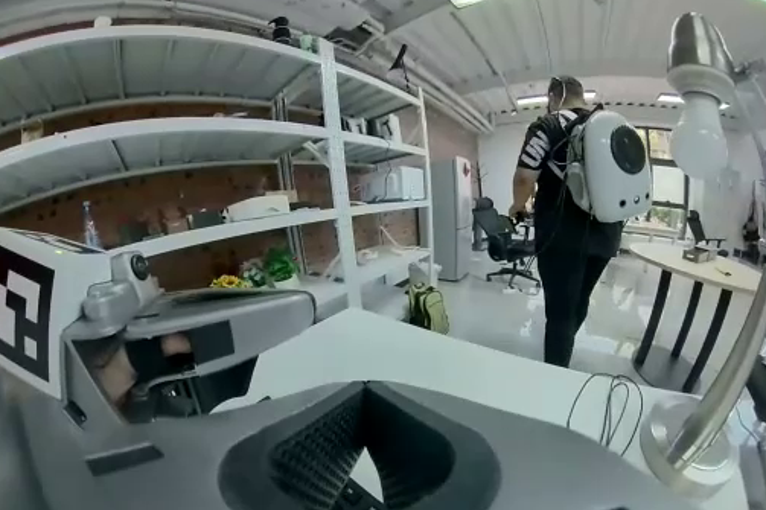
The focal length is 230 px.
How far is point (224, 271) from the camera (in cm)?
135.8
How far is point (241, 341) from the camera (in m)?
0.110
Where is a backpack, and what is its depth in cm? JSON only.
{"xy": [427, 306], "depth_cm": 164.2}
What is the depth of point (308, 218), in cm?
106.5
